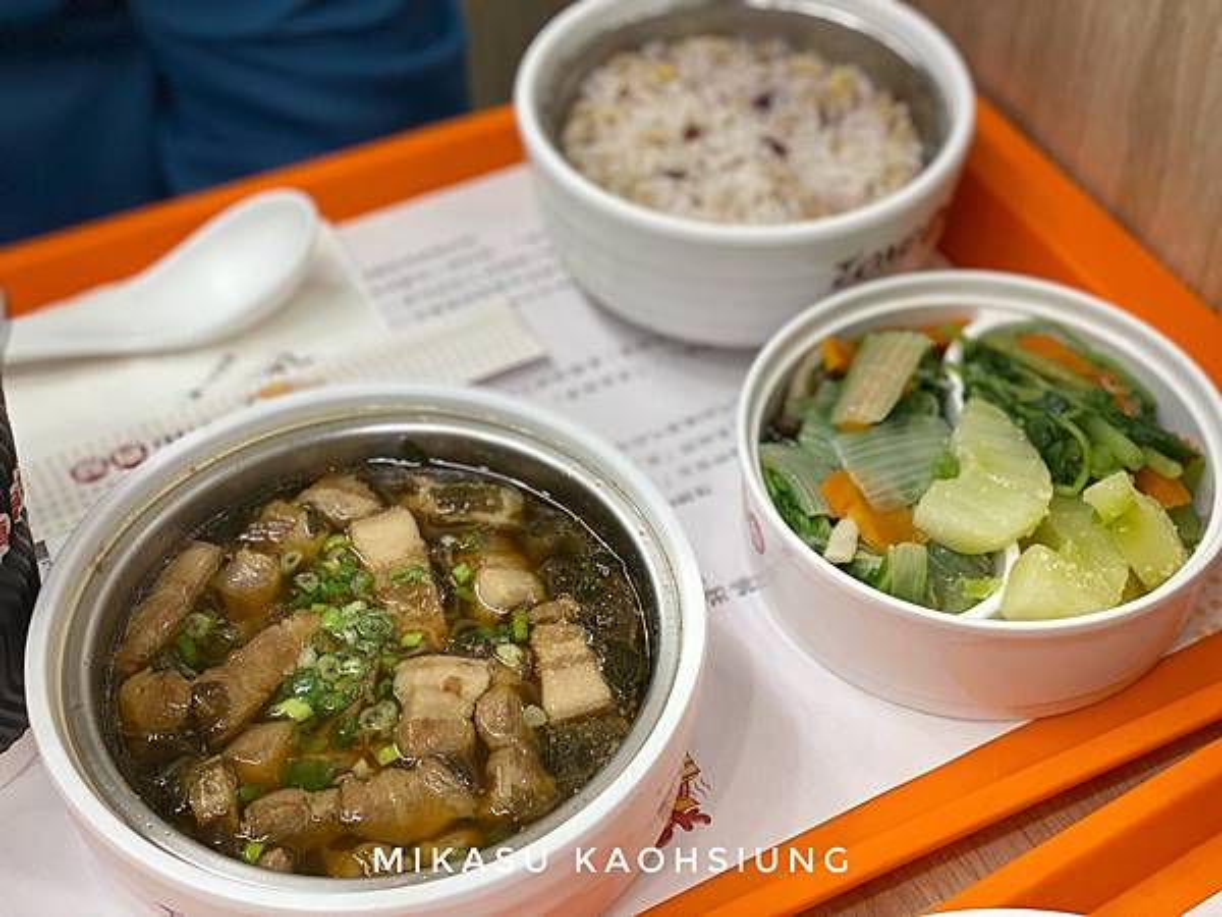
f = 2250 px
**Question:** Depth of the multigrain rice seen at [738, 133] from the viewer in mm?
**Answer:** 687 mm

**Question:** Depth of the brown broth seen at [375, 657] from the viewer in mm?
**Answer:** 543 mm

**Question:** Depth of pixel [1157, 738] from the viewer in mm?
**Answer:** 560 mm

